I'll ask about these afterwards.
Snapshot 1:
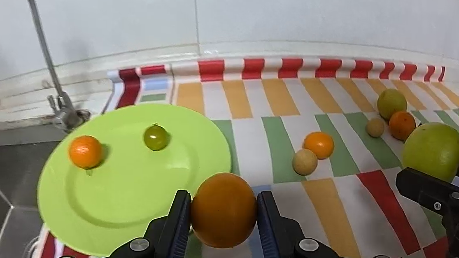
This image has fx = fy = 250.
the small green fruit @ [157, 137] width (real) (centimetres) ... 3
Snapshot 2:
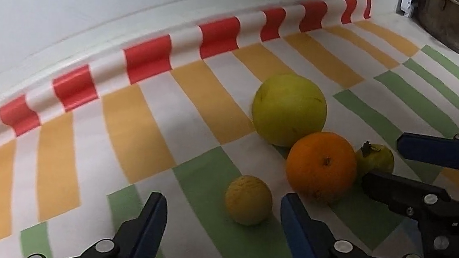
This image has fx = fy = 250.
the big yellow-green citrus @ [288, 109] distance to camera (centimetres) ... 14
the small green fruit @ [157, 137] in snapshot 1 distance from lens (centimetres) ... 28
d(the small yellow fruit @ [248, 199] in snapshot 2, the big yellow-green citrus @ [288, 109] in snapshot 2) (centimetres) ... 6
